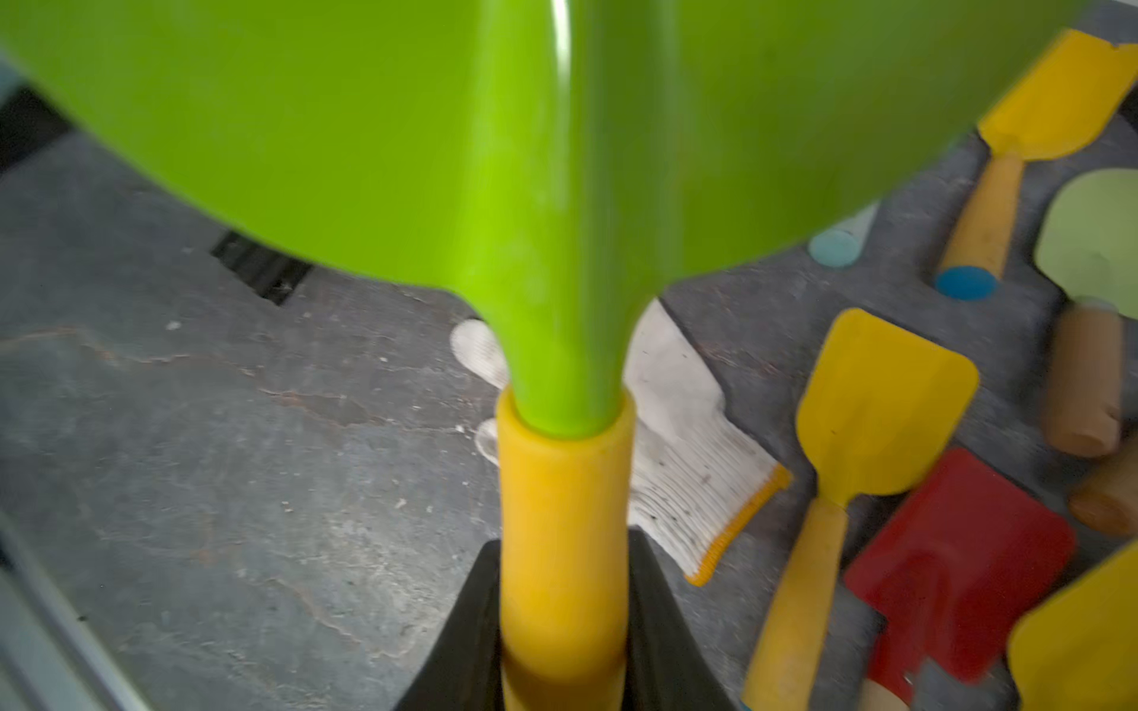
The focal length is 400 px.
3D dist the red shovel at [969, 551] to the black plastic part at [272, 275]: 45.0 centimeters
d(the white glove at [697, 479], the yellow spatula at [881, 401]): 11.4 centimeters
